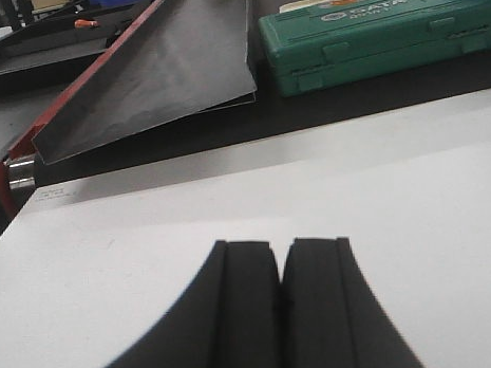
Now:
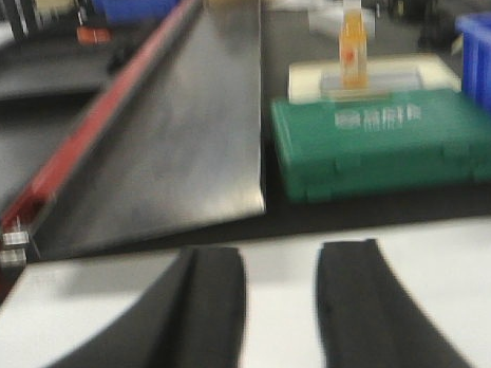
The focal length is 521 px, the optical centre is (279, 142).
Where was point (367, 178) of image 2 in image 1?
[357, 62]
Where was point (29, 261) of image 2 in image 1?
[37, 184]
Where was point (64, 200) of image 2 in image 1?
[65, 119]
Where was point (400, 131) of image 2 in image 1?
[386, 13]
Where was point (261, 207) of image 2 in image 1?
[252, 87]
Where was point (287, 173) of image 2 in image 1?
[277, 68]
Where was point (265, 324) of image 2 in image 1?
[266, 191]
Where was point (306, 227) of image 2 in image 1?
[302, 117]
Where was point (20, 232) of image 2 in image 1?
[27, 158]
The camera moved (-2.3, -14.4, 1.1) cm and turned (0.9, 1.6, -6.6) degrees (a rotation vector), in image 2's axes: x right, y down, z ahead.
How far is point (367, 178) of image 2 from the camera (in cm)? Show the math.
In image 1: (357, 62)
Lens distortion: small
Corrected for the turn = (357, 62) rotated by (-0.9, -1.6, 6.6) degrees = (350, 79)
Parallax in y = 79 - 178 = -99 px
Pixels from centre = 79 - 142 = -63 px
Depth = (focal length · move down - pixels from centre · move ahead) / parallax = (521 · (-14.4) - (-63) · 1.1) / (-99) = (-7502.4 - (-69.3)) / (-99) = -7433.1 / (-99) = 75.1 cm
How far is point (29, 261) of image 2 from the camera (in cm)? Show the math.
In image 1: (37, 184)
Lens distortion: small
Corrected for the turn = (37, 184) rotated by (-0.9, -1.6, 6.6) degrees = (15, 163)
Parallax in y = 163 - 261 = -98 px
Pixels from centre = 163 - 142 = 21 px
Depth = (focal length · move down - pixels from centre · move ahead) / parallax = (521 · (-14.4) - 21 · 1.1) / (-98) = (-7502.4 - 23.1) / (-98) = -7525.5 / (-98) = 76.8 cm
